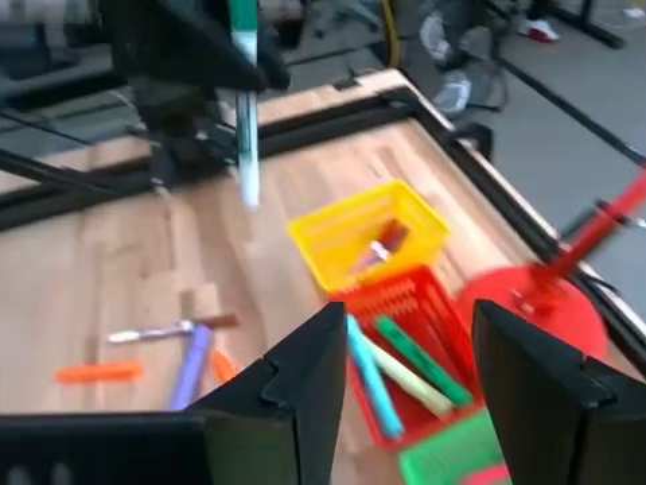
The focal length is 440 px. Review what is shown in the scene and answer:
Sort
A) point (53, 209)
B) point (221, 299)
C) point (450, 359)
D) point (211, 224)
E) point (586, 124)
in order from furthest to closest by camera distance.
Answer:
point (586, 124) → point (53, 209) → point (211, 224) → point (221, 299) → point (450, 359)

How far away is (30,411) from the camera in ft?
1.50

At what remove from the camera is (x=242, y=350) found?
1.527 ft

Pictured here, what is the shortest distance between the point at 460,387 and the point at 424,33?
1.88 metres

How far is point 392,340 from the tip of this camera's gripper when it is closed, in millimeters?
328

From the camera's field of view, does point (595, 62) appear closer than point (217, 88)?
No

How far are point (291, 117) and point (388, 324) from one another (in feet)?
1.50

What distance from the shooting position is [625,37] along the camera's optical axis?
2626mm

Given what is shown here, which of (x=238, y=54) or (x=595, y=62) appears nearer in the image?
(x=238, y=54)

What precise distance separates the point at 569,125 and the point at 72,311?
7.430 feet

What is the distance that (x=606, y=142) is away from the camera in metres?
1.93

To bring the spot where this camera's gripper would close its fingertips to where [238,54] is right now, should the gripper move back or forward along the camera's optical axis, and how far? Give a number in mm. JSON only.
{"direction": "forward", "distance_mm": 92}

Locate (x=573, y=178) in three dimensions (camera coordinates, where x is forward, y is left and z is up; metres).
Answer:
(1.786, -1.104, 0.281)

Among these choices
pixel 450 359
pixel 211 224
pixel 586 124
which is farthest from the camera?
pixel 586 124

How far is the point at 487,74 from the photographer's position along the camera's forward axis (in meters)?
2.10

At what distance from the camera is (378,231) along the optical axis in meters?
0.55

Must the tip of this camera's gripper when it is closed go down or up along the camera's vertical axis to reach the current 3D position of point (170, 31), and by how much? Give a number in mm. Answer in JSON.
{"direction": "up", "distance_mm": 116}

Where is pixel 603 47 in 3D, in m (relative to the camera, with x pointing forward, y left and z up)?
(2.576, -1.805, 1.255)

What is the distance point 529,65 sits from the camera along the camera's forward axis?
253.3 centimetres

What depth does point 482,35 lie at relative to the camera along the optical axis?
1.99m

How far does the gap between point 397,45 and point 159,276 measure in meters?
2.39

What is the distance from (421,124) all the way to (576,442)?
70.3 cm

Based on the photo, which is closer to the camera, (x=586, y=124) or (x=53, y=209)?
(x=53, y=209)

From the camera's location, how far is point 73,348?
0.51m

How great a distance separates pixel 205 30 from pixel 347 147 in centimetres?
51.0

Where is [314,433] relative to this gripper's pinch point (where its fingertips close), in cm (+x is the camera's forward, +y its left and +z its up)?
(-3.6, 2.5, -1.3)

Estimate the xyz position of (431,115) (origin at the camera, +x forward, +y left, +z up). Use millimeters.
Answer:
(698, -180, 209)
